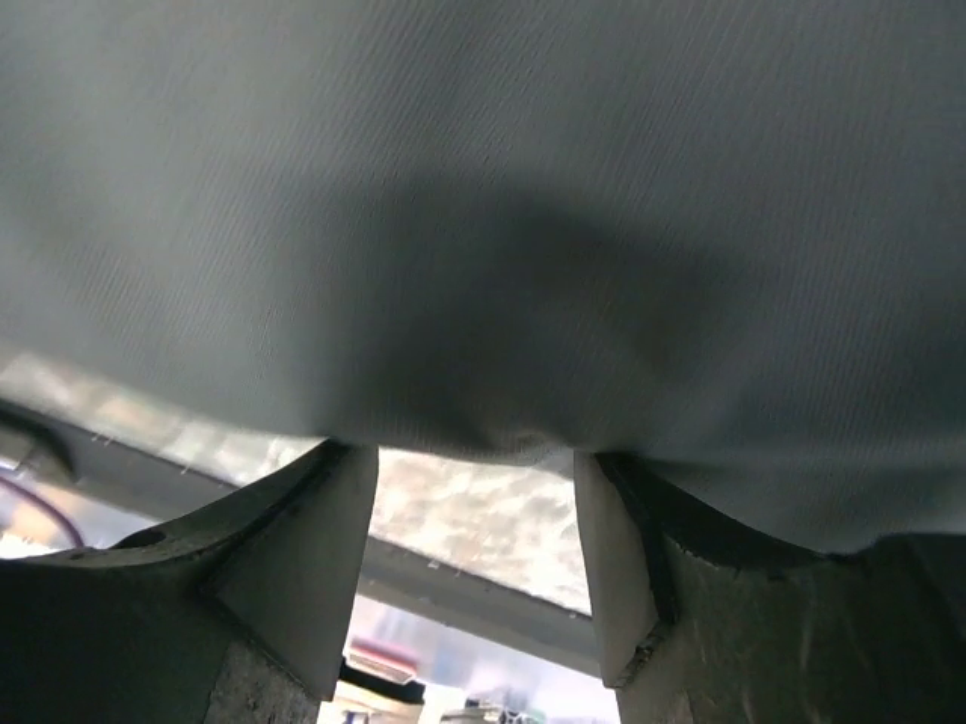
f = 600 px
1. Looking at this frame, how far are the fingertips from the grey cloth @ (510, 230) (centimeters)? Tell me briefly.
The gap from the gripper tips to the grey cloth @ (510, 230) is around 7.8 cm.
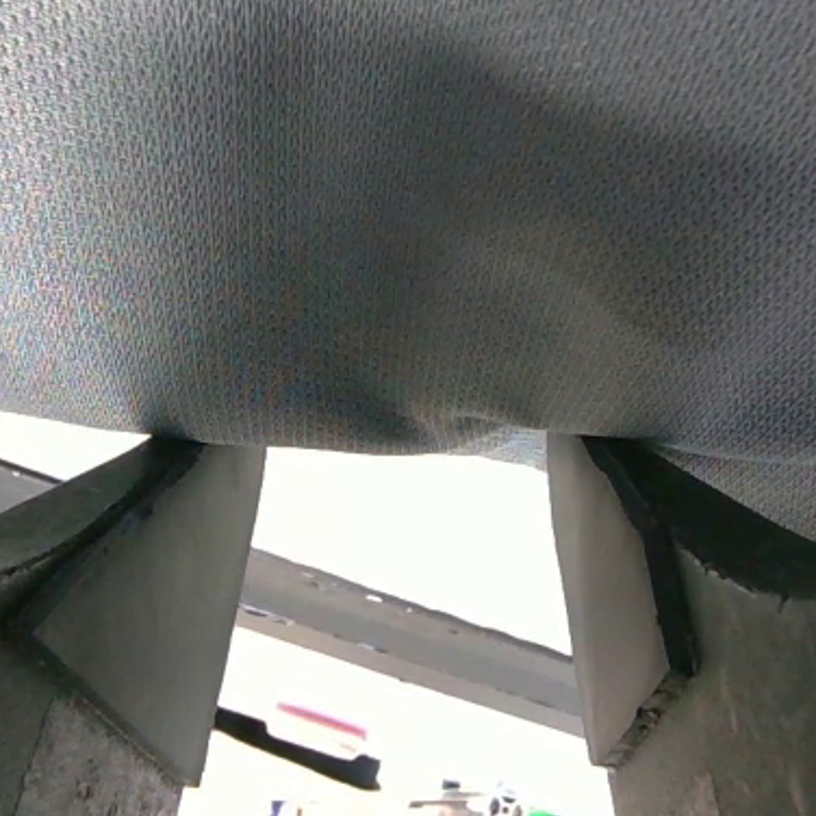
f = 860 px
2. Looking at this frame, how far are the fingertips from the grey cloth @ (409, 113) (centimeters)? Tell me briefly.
The gap from the gripper tips to the grey cloth @ (409, 113) is around 7.8 cm.
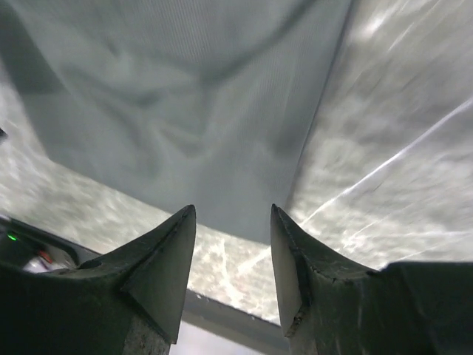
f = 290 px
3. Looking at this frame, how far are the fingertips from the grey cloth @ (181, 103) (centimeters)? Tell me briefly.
The gap from the gripper tips to the grey cloth @ (181, 103) is around 8.8 cm.
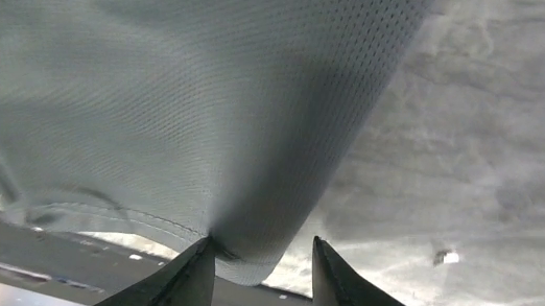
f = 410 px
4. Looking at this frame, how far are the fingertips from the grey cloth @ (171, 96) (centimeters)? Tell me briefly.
The gap from the gripper tips to the grey cloth @ (171, 96) is around 6.6 cm.
